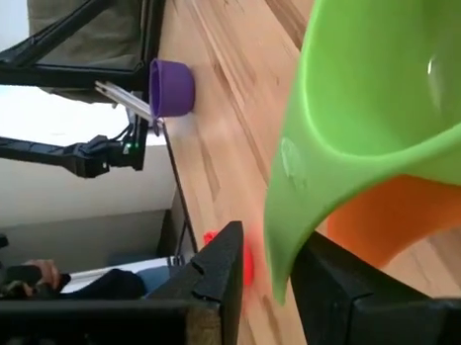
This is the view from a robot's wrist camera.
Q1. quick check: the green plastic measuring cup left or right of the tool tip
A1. right

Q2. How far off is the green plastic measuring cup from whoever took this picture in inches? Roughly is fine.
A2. 5 in

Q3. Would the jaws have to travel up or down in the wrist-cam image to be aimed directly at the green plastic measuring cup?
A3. up

